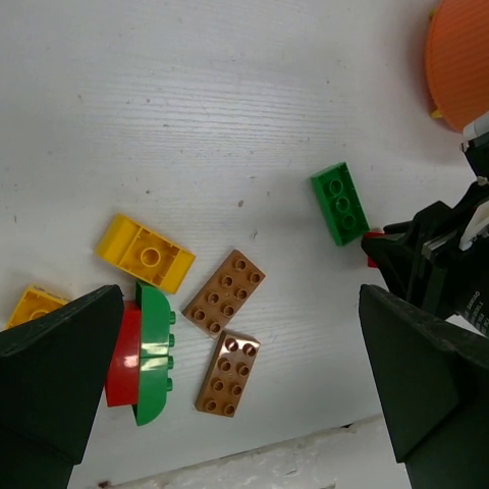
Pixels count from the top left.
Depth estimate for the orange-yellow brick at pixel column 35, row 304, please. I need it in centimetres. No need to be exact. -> 24 cm from the camera.
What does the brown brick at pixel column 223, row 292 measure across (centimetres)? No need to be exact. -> My estimate is 3 cm.
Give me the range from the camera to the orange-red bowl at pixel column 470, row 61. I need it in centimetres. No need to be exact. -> Around 30 cm.
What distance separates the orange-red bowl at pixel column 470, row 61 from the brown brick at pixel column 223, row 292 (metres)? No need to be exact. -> Straight line: 0.26 m.
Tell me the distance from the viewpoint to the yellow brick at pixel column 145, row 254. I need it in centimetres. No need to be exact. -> I'd estimate 27 cm.
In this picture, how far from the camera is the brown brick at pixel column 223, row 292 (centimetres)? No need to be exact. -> 30 cm from the camera.
